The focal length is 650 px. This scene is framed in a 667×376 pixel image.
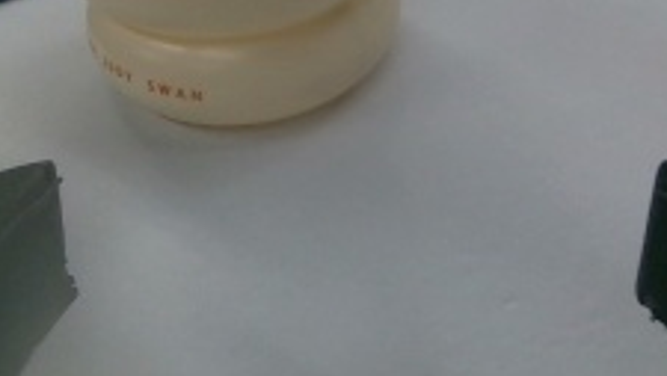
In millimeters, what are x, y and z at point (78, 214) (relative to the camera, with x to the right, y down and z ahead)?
(-71, 7, 175)

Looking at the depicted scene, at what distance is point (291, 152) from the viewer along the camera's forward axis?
188mm

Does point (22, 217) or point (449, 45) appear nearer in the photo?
point (22, 217)

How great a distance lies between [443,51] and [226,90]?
0.264 feet

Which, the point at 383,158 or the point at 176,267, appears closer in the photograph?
the point at 176,267

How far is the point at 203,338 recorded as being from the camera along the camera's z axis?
14.9 cm

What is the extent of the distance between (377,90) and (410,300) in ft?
0.252

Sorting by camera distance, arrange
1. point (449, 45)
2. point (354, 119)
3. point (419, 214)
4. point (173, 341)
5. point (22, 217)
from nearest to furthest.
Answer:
point (22, 217), point (173, 341), point (419, 214), point (354, 119), point (449, 45)

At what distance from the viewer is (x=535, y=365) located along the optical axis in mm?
142

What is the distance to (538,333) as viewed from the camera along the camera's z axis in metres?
0.148

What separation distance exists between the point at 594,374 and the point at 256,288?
7.7 cm

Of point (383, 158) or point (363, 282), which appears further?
point (383, 158)

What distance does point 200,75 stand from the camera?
0.172 m

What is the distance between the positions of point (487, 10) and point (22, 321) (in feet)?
0.649

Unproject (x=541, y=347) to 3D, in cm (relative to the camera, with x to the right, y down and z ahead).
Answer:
(4.5, 3.5, 14.5)

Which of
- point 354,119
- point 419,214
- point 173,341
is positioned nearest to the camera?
point 173,341

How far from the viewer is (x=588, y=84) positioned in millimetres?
203

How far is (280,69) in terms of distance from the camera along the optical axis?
6.90 inches

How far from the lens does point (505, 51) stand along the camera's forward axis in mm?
215

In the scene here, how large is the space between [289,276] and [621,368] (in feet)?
0.247

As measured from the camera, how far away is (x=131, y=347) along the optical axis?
148 mm

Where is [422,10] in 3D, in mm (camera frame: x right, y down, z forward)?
(32, -65, 235)

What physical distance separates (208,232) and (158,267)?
0.016 m
